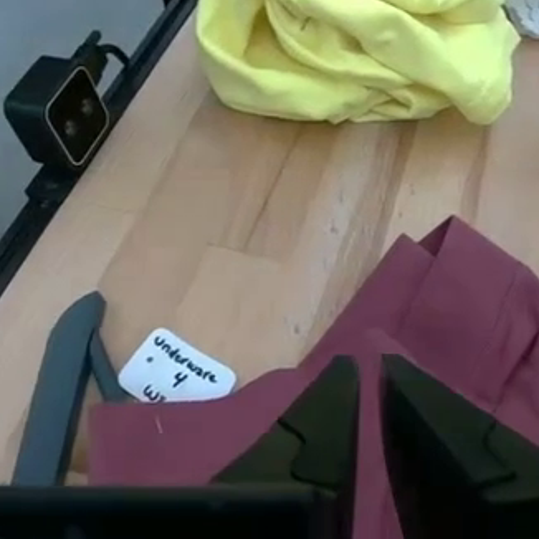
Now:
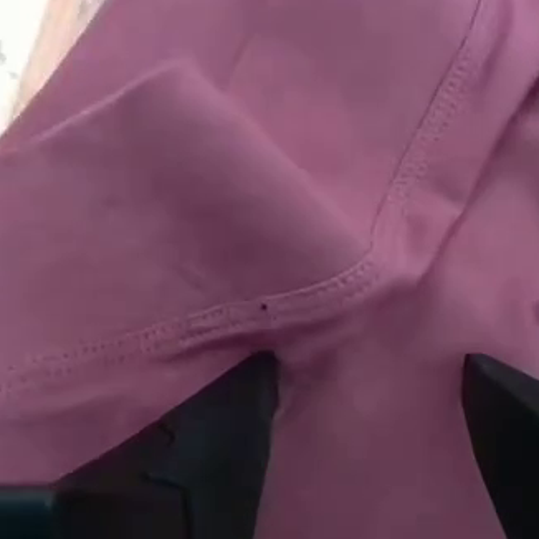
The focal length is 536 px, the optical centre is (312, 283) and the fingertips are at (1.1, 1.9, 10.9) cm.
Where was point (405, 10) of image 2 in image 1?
[472, 320]
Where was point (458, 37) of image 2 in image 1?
[490, 330]
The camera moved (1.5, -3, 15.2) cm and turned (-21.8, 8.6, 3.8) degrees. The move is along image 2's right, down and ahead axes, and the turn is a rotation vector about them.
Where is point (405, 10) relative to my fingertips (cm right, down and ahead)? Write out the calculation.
Same point in image 1: (472, 320)
Lens distortion: small
With the camera's turn undone = (472, 320) rotated by (21.8, -8.6, -3.8) degrees = (388, 104)
Disparity in y = 104 − 10 = 94 px
Pixels from centre = 104 − 283 = -179 px
Depth = (focal length × move down − pixels from centre × move ahead) ÷ disparity = (536 × (-3) − (-179) × 15.2) ÷ 94 = (-1608 − (-2720.8)) ÷ 94 = 1112.8 ÷ 94 = 11.8 cm
Right of the camera = (x − centre x) × depth ÷ focal length = (405 − 312) × 11.8 ÷ 536 = 2.0 cm
Down from the camera = (y − centre y) × depth ÷ focal length = (10 − 283) × 11.8 ÷ 536 = -6.0 cm
Offset = (right, down, depth) − fingertips = (2.0, -6.0, 11.8) − (1.1, 1.9, 10.9) = (0.9, -7.9, 0.9) cm
Between the fingers? no
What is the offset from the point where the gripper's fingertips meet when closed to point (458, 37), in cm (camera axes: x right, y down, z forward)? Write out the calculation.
Same point in image 1: (490, 330)
Lens distortion: small
With the camera's turn undone = (490, 330) rotated by (21.8, -8.6, -3.8) degrees = (405, 114)
Disparity in y = 114 − 37 = 77 px
Pixels from centre = 114 − 283 = -169 px
Depth = (focal length × move down − pixels from centre × move ahead) ÷ disparity = (536 × (-3) − (-169) × 15.2) ÷ 77 = (-1608 − (-2568.8)) ÷ 77 = 960.8 ÷ 77 = 12.5 cm
Right of the camera = (x − centre x) × depth ÷ focal length = (458 − 312) × 12.5 ÷ 536 = 3.4 cm
Down from the camera = (y − centre y) × depth ÷ focal length = (37 − 283) × 12.5 ÷ 536 = -5.7 cm
Offset = (right, down, depth) − fingertips = (3.4, -5.7, 12.5) − (1.1, 1.9, 10.9) = (2.3, -7.6, 1.6) cm
Between the fingers? no
